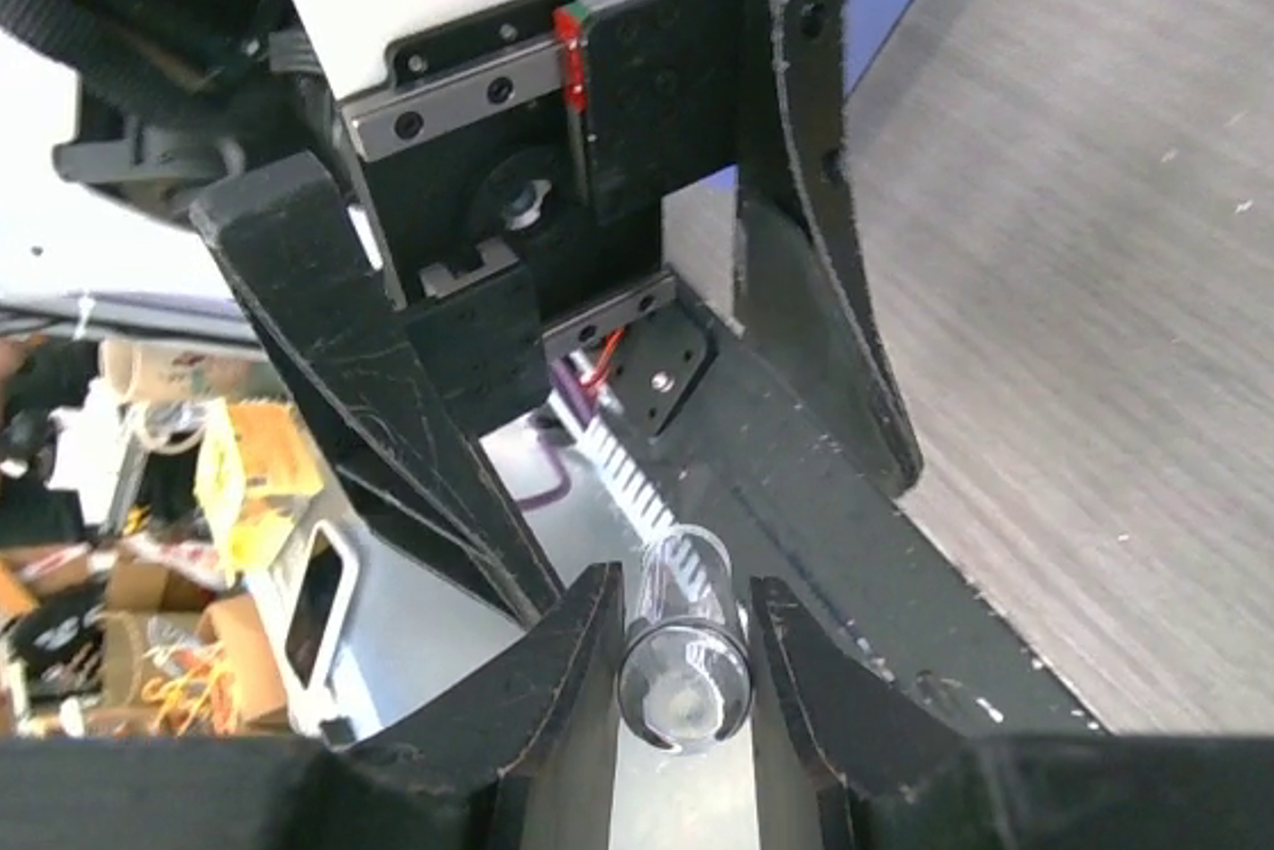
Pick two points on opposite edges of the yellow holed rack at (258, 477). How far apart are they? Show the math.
Real size ~ 14.4 cm
Edge pixels: (225, 401), (282, 543)
Size in pixels = sqrt((282 - 225)**2 + (543 - 401)**2) = 153 px
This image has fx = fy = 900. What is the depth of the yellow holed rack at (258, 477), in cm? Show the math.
Distance from the camera = focal length * real size / size in pixels = 900 * 14.4 / 153 = 84.7 cm
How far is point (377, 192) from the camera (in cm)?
18.3
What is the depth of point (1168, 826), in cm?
3.2
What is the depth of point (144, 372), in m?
0.81
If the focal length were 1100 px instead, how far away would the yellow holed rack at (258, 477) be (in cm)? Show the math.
Distance from the camera = focal length * real size / size in pixels = 1100 * 14.4 / 153 = 103.5 cm
